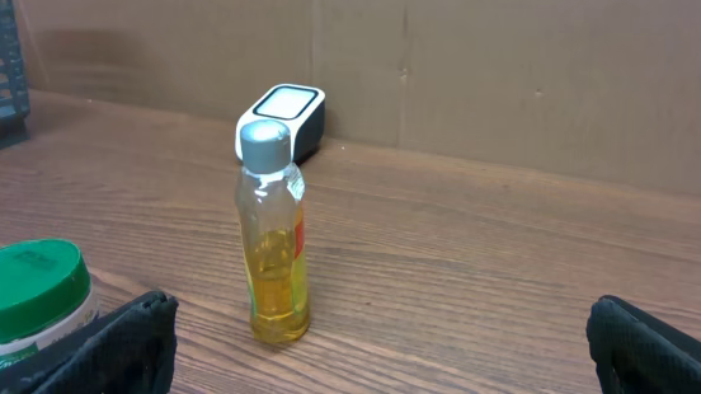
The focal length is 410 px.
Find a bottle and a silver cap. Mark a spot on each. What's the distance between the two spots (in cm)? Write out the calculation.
Bottle: pixel (271, 188), depth ~ 26.3 cm
Silver cap: pixel (264, 134), depth ~ 25.4 cm
Offset across the image ~ 3.4 cm
Depth offset = 26.3 - 25.4 = 0.9 cm
Distance = sqrt(offset across the image**2 + depth offset**2) = sqrt(3.4**2 + 0.9**2) = 3.5 cm
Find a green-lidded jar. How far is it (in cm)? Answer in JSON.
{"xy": [42, 291], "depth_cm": 23.0}
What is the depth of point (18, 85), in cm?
57.5
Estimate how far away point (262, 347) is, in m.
0.30
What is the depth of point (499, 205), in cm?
51.4
